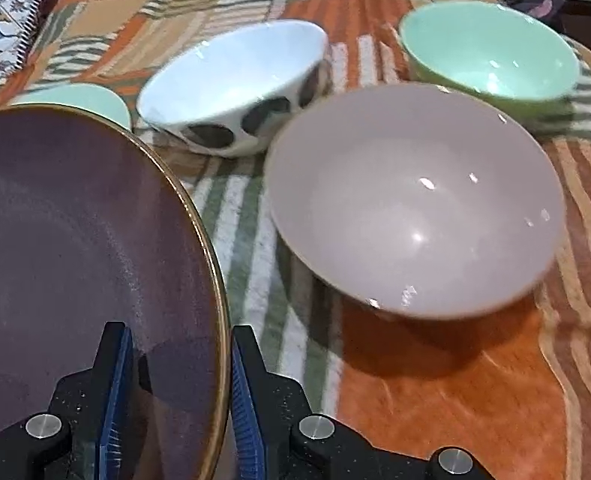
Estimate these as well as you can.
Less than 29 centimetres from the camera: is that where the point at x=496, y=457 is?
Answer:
Yes
